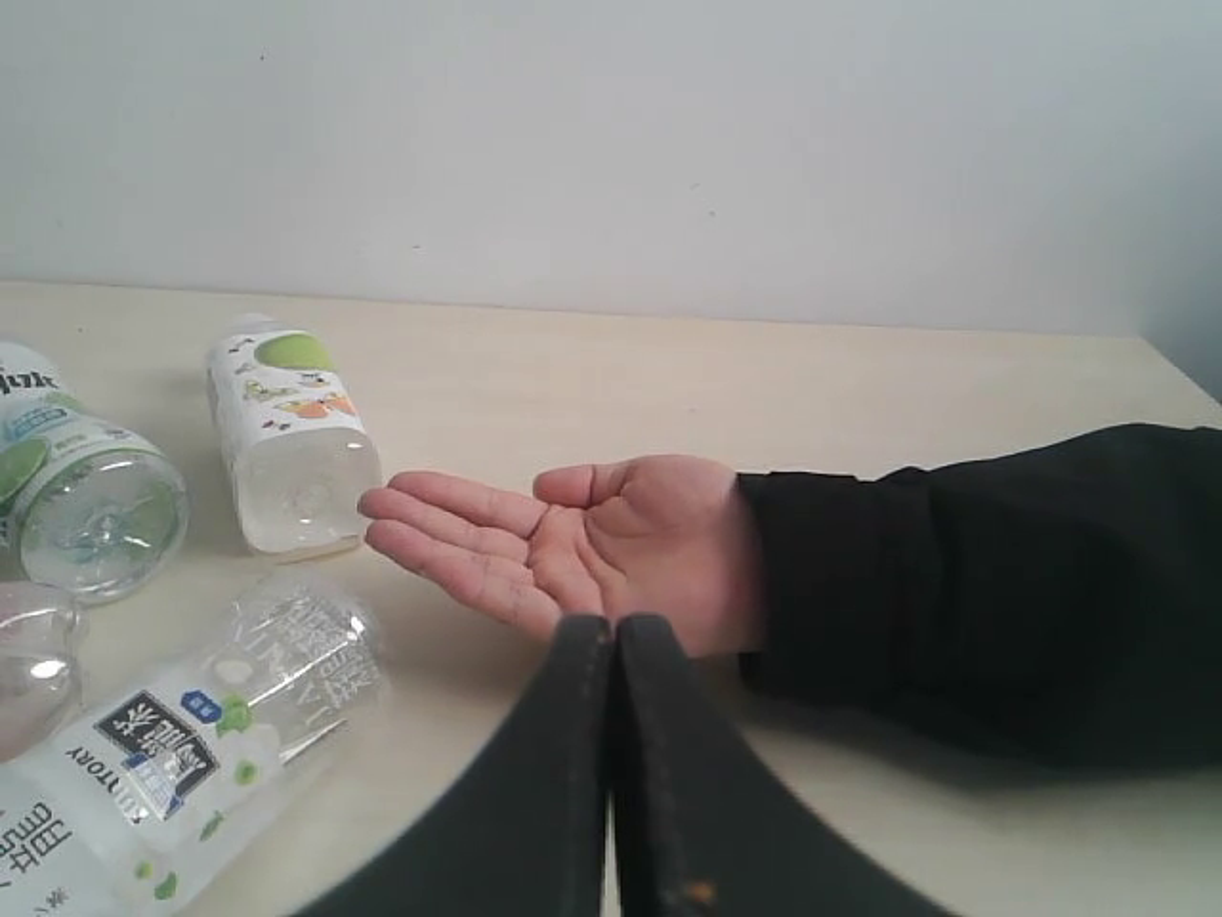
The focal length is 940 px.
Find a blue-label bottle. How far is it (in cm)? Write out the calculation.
Position in the image: (174, 755)
Endpoints: (130, 689), (243, 850)
Size in pixels = √((243 - 130)² + (850 - 689)²) = 197 px
True size ≈ 6.0 cm
Distance from the camera = focal length × true size / size in pixels = 940 × 6.0 / 197 = 28.6 cm
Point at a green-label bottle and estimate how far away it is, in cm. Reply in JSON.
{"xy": [86, 507], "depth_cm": 38.0}
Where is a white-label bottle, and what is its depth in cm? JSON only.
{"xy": [287, 430], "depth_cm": 41.1}
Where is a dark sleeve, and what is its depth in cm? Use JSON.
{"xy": [955, 574], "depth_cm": 31.3}
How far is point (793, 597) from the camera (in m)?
0.318
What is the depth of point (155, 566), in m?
0.413
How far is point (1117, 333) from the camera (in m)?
0.702
